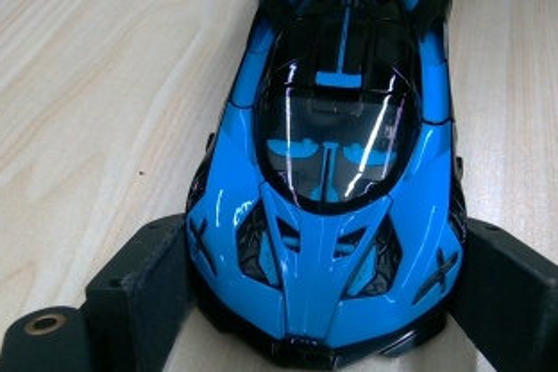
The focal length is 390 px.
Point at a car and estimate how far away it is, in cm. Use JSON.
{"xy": [326, 215], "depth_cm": 8.3}
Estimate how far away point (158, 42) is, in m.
0.160
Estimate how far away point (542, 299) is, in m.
0.062
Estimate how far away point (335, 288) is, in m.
0.079
